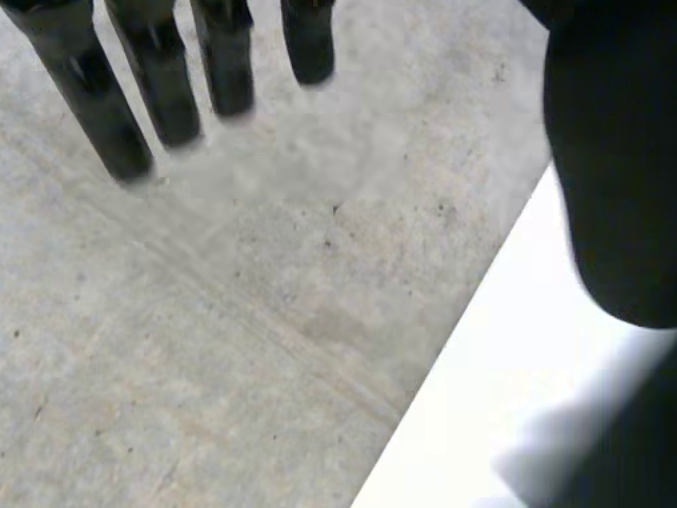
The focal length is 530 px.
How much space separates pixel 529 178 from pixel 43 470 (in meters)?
0.563

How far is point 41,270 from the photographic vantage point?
0.448m

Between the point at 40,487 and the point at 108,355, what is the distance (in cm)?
11.2

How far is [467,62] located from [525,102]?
86 millimetres

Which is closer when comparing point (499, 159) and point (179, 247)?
point (179, 247)

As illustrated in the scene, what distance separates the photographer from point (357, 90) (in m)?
0.588

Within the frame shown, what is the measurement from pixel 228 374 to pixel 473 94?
426 millimetres

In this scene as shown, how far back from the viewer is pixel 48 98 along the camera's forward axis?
19.54 inches

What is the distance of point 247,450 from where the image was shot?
0.444m

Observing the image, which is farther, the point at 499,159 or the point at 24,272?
the point at 499,159

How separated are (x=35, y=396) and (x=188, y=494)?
0.490ft

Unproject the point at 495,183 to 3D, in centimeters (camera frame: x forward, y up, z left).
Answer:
(59.5, 7.9, -17.5)

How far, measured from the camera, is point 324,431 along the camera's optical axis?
0.466 metres

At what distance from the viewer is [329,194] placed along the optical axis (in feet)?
1.771

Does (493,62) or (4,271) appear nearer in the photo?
(4,271)

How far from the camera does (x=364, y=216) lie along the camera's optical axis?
541 mm

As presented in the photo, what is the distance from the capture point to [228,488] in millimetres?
431

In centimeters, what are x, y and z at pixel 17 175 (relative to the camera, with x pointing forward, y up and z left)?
(46.8, 7.2, 29.3)

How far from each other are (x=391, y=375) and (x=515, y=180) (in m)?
0.271

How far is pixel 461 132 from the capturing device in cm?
60.5

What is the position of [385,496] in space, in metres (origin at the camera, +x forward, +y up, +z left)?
(0.394, -0.185, -0.036)
